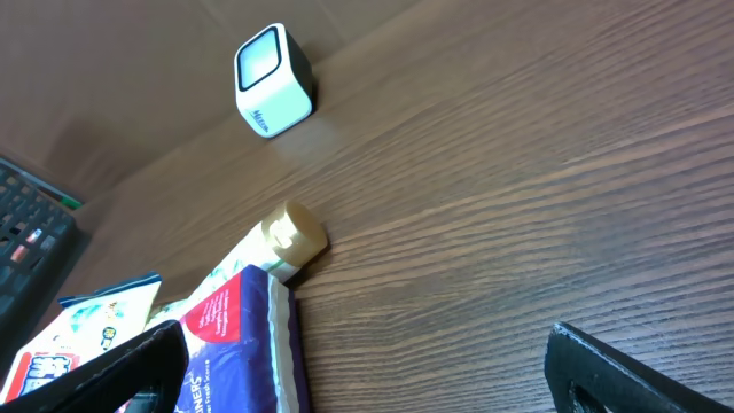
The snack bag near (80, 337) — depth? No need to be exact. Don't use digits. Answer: thirty-one centimetres
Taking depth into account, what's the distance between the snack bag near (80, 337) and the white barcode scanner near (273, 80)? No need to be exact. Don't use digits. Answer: thirty-two centimetres
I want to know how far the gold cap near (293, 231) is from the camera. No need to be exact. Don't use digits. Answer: twenty-seven centimetres
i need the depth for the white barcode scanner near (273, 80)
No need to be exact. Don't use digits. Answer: forty-five centimetres
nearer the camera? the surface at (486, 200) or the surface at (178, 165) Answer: the surface at (486, 200)
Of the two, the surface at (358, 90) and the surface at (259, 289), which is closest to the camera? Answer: the surface at (259, 289)
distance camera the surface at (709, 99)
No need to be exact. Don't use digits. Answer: twenty centimetres
